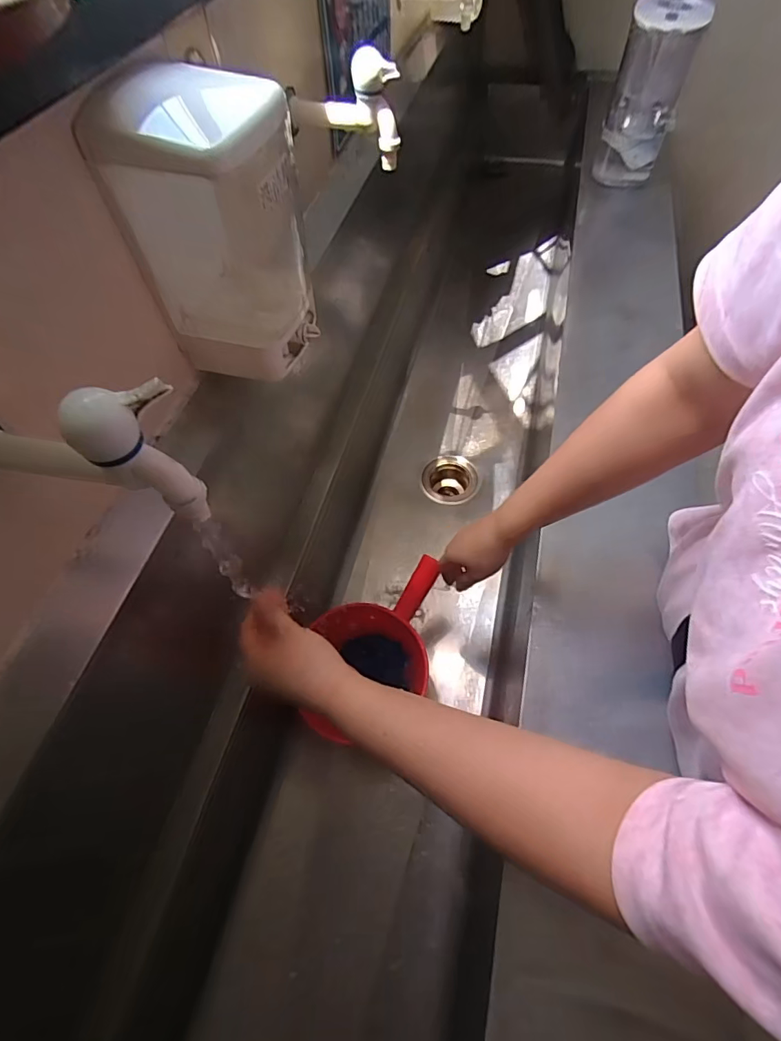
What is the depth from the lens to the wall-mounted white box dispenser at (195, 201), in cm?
37.6
